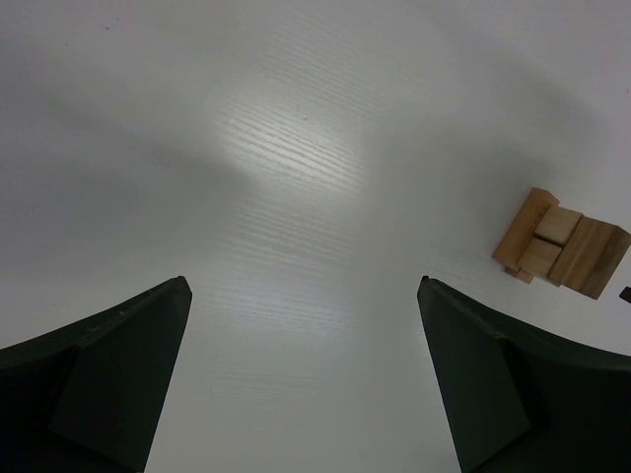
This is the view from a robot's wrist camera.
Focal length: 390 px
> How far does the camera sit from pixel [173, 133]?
I'd estimate 8.8 in.
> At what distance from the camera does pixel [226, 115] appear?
Maybe 9.1 in.
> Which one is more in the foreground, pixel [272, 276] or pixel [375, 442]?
Pixel [272, 276] is the nearer one.
